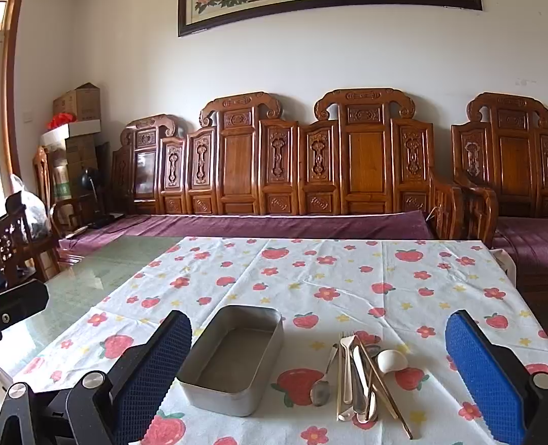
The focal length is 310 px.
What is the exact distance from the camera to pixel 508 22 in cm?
107.0

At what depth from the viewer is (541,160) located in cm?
116.2

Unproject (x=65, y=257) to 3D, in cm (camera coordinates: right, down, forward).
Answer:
(-129.6, 20.0, 160.8)

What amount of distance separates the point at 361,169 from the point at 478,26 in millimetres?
1067

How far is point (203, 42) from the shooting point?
5.513 ft

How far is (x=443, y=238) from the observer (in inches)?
42.99

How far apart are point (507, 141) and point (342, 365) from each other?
4.833ft

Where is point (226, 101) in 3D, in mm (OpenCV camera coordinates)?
(-291, -697, 1714)

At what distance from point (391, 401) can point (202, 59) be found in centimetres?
195.0

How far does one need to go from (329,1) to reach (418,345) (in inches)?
66.26

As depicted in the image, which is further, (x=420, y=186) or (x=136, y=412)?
(x=420, y=186)

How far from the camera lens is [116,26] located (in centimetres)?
183.1

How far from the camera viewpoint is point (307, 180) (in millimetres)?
1615

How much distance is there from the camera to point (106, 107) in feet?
6.738

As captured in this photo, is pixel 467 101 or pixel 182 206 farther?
pixel 182 206

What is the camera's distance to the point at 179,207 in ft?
6.215

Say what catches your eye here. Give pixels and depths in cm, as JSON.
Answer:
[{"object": "white spoon", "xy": [392, 360], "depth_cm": 41.8}, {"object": "utensils", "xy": [364, 380], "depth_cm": 39.8}]

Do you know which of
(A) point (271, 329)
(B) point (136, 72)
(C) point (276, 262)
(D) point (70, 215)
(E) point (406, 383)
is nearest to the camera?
(E) point (406, 383)
